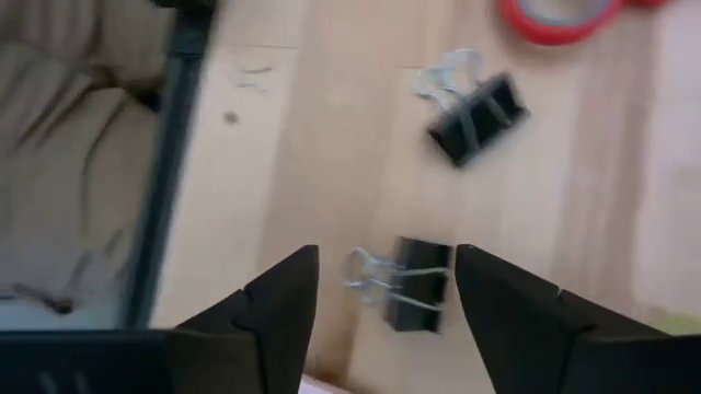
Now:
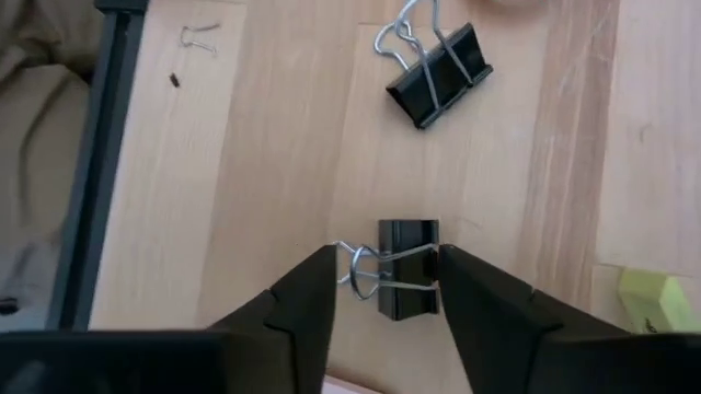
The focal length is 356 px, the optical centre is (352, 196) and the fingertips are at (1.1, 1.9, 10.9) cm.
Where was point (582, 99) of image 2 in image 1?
[620, 143]
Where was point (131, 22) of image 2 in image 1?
[192, 65]
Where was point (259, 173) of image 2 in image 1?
[304, 198]
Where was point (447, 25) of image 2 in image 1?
[486, 75]
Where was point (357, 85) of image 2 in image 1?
[399, 124]
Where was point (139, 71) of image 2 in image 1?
[199, 109]
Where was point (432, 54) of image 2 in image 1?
[470, 100]
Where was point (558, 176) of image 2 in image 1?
[593, 216]
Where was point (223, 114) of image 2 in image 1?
[274, 147]
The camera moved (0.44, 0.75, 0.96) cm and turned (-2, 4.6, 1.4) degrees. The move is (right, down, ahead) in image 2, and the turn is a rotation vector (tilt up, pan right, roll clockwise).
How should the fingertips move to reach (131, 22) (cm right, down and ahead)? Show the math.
In image 1: (192, 65)
Lens distortion: small
With the camera's turn undone = (192, 65) rotated by (2, -4.6, -1.4) degrees = (150, 49)
Disparity in y = 49 - 22 = 27 px
Pixels from centre = 49 - 196 = -147 px
Depth = (focal length * move down - pixels from centre * move ahead) / disparity = (356 * 0.75 - (-147) * 0.96) / 27 = (267 - (-141.12)) / 27 = 408.12 / 27 = 15.1 cm
Right of the camera: about -9.5 cm
Down from the camera: about -7.5 cm
From the fingertips = (right, down, depth) - fingertips = (-9.5, -7.5, 15.1) - (1.1, 1.9, 10.9) = (-10.6, -9.4, 4.2) cm
Between the fingers? no
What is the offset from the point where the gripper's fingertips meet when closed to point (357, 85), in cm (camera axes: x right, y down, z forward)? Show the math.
In image 1: (399, 124)
Lens distortion: small
With the camera's turn undone = (399, 124) rotated by (2, -4.6, -1.4) degrees = (368, 111)
Disparity in y = 111 - 85 = 26 px
Pixels from centre = 111 - 196 = -85 px
Depth = (focal length * move down - pixels from centre * move ahead) / disparity = (356 * 0.75 - (-85) * 0.96) / 26 = (267 - (-81.6)) / 26 = 348.6 / 26 = 13.4 cm
Right of the camera = (x - centre x) * depth / focal length = (357 - 352) * 13.4 / 356 = 0.2 cm
Down from the camera = (y - centre y) * depth / focal length = (85 - 196) * 13.4 / 356 = -4.2 cm
From the fingertips = (right, down, depth) - fingertips = (0.2, -4.2, 13.4) - (1.1, 1.9, 10.9) = (-0.9, -6.1, 2.5) cm
Between the fingers? no
